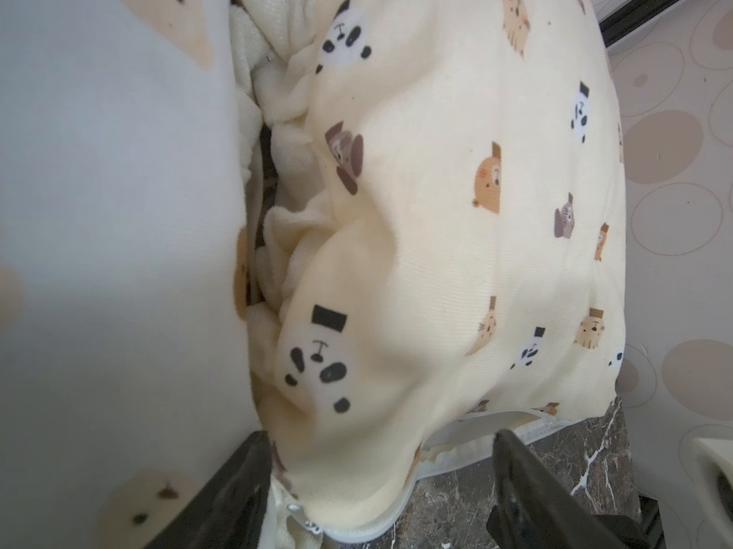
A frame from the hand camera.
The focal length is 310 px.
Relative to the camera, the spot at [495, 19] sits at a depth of 14.4 cm.
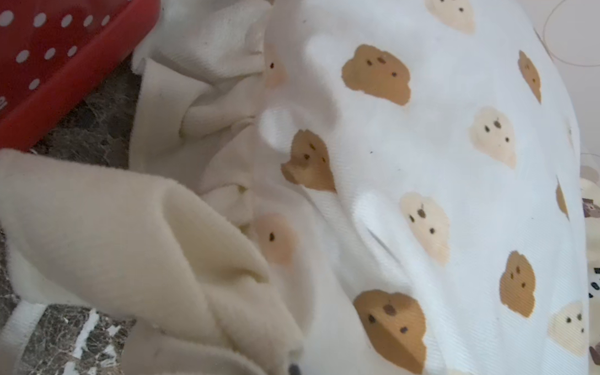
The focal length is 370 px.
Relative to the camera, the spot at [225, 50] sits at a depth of 24.8 cm.
